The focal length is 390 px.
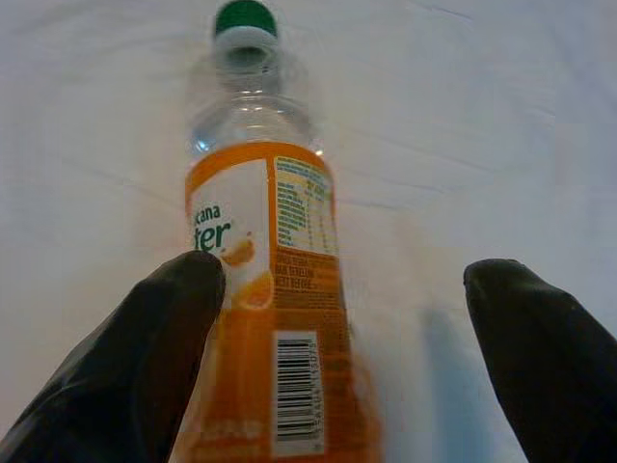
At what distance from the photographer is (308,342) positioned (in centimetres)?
9.8

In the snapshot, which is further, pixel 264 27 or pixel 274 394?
pixel 264 27

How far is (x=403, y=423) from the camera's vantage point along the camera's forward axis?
0.12 metres

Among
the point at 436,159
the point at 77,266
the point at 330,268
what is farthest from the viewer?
the point at 436,159

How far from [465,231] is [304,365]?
0.09 meters

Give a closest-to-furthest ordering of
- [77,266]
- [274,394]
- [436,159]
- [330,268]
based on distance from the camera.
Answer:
[274,394] → [330,268] → [77,266] → [436,159]

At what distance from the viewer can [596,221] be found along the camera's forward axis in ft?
0.53

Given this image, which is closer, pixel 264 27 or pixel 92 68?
pixel 264 27

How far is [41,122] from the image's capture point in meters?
0.17

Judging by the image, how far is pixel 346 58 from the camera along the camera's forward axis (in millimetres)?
194

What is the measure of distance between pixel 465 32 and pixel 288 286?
18.2cm

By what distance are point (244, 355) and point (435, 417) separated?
2.78 inches

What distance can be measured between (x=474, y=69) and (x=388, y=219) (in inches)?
3.93

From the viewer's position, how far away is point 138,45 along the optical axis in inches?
7.35

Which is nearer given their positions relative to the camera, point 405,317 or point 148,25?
point 405,317

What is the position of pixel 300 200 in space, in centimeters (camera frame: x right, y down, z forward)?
(-0.4, -0.9, 11.5)

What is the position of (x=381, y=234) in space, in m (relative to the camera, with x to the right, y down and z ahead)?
(0.027, 0.001, 0.154)

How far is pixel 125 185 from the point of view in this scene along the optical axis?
0.505 ft

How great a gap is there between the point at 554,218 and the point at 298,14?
0.16 m

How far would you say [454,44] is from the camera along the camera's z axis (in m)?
0.20

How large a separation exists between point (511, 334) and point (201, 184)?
94 millimetres

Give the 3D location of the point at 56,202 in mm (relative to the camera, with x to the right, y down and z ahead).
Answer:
(-99, -11, 150)

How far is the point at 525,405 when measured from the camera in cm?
7.3
